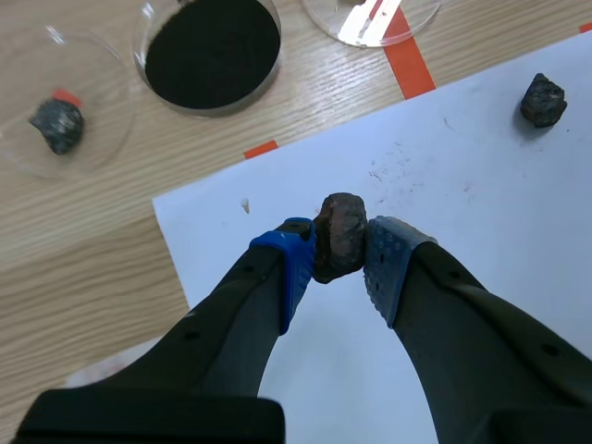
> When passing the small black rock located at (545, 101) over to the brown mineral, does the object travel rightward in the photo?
no
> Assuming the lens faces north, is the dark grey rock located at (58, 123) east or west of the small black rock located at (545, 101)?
west
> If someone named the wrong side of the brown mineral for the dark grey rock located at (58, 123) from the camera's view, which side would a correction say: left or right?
left
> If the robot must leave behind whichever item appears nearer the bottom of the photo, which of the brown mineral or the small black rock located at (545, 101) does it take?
the small black rock
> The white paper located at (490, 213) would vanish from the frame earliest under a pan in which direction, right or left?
left
